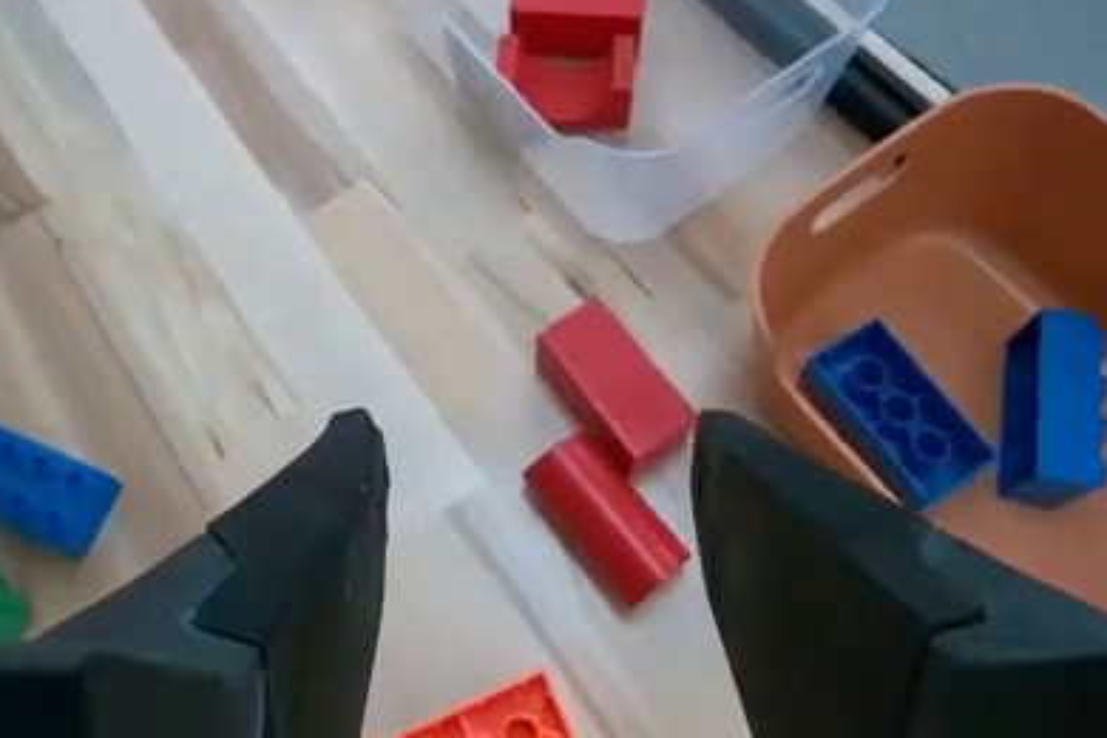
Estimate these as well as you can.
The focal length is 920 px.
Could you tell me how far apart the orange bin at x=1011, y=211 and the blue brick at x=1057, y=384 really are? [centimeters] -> Around 7.4 centimeters, point to point.
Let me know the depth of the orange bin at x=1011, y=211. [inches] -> I'd say 14.0 inches.
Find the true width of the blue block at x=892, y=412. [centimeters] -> It measures about 3.7 centimeters.
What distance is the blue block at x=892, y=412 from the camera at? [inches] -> Close to 12.8 inches.
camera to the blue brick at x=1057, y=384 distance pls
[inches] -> 12.5 inches or so.
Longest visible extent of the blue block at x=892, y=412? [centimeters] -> Somewhere around 6.3 centimeters.
